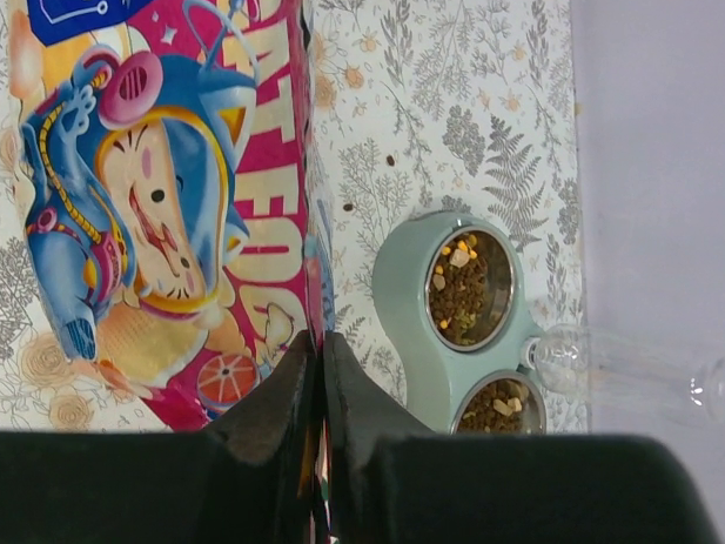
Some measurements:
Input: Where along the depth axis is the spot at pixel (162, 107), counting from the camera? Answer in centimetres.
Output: 18.1 centimetres
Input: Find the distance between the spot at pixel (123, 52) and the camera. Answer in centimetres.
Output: 19.4 centimetres
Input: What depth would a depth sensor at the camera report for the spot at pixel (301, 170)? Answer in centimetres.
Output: 15.3 centimetres
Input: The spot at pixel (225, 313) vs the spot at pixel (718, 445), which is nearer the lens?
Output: the spot at pixel (225, 313)
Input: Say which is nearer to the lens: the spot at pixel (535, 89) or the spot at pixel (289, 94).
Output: the spot at pixel (289, 94)
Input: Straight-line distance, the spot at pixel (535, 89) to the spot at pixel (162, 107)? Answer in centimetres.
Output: 52.6 centimetres
